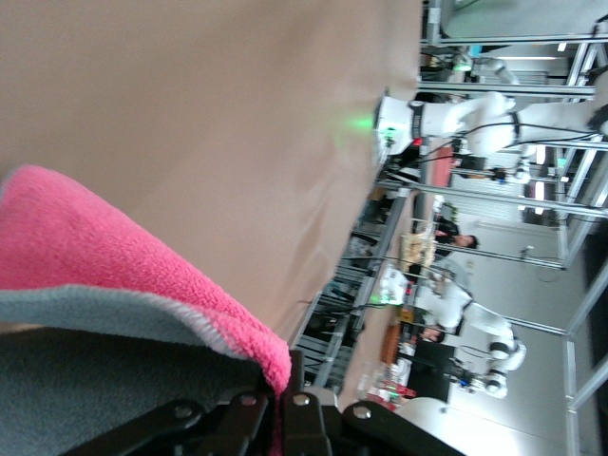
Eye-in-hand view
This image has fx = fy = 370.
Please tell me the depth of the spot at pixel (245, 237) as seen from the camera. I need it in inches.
It's roughly 24.7 in from the lens.

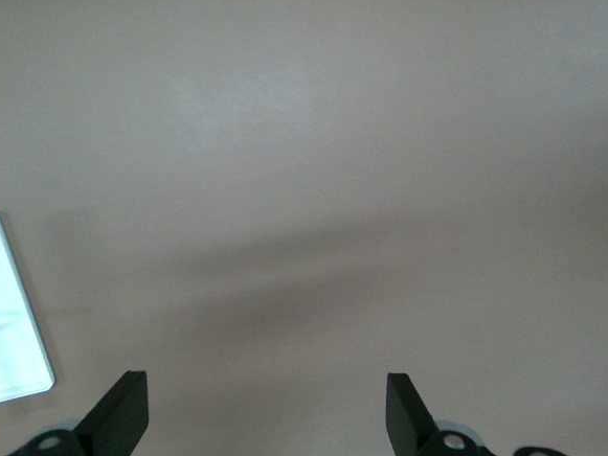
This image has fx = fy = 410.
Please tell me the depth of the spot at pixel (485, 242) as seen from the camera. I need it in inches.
It's roughly 21.7 in from the lens.

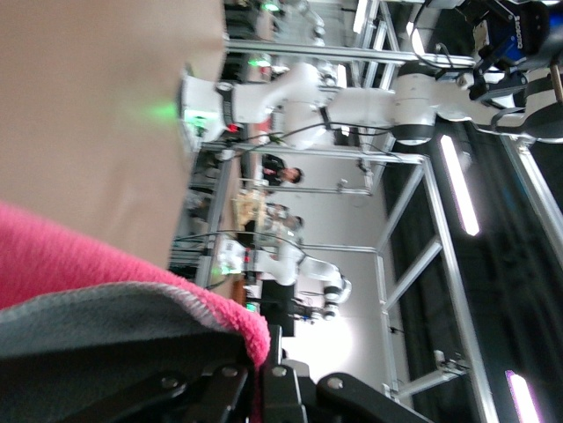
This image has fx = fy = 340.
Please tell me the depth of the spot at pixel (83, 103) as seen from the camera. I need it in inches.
It's roughly 20.5 in from the lens.

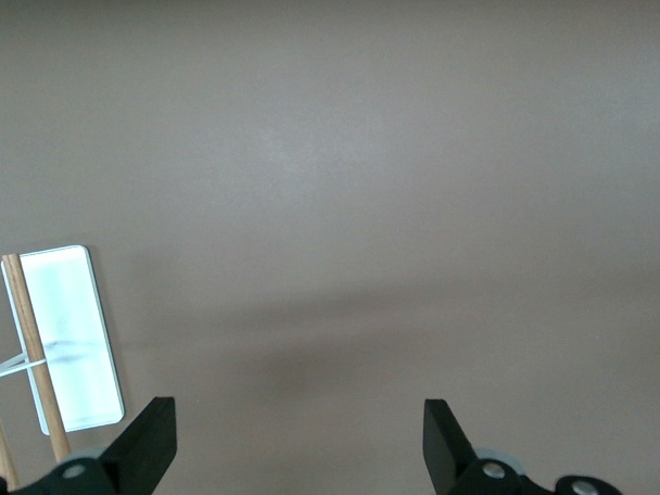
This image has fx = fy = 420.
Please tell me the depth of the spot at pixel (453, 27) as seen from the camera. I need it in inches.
It's roughly 21.1 in from the lens.

